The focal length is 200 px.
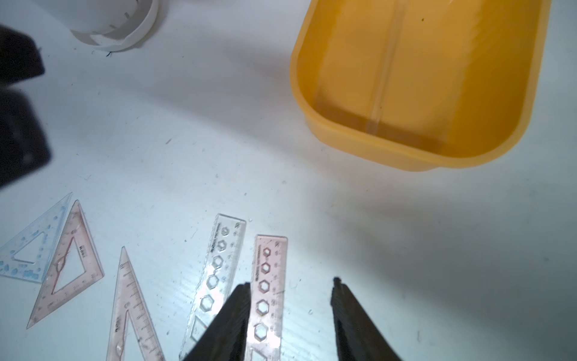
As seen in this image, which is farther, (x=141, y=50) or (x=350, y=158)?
(x=141, y=50)

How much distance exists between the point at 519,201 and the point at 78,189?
1.443 feet

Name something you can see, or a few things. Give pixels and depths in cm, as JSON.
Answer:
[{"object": "pink straight ruler", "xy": [276, 266], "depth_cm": 18.9}]

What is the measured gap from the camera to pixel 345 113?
208mm

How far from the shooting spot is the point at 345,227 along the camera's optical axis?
0.190 m

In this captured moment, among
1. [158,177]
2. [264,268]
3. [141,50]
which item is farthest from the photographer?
[141,50]

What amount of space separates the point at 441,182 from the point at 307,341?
183 mm

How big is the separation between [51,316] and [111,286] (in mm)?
64

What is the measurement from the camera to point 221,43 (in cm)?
23.7

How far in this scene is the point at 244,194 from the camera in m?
0.204

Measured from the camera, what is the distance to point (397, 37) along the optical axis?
217 millimetres

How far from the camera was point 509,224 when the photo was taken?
0.591 ft

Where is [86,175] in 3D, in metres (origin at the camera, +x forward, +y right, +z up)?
(0.222, -0.222, 0.003)

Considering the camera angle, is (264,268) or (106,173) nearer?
(264,268)

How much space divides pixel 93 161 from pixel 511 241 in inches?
16.60

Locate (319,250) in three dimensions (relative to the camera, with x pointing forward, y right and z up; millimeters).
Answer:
(189, 29, -62)

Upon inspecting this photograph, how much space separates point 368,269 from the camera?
7.20 inches

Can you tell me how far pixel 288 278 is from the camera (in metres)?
0.187
